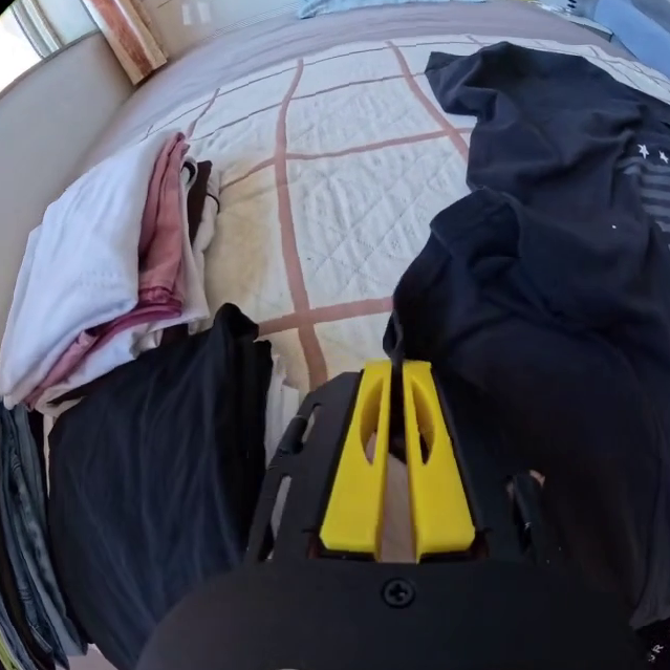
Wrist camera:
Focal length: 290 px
Please tell me whether pixel (x=277, y=485) or pixel (x=335, y=265) is farther from the camera. Answer: pixel (x=335, y=265)
How far into the scene is pixel (x=339, y=320), counting from the camera? I need it in mm. Answer: 204 mm
I'd like to know the distance between pixel (x=302, y=368) and pixel (x=339, y=320). I need it in mm. Answer: 41 mm
Seen from the camera, which is farther off, pixel (x=459, y=575) or pixel (x=302, y=368)? Answer: pixel (x=302, y=368)
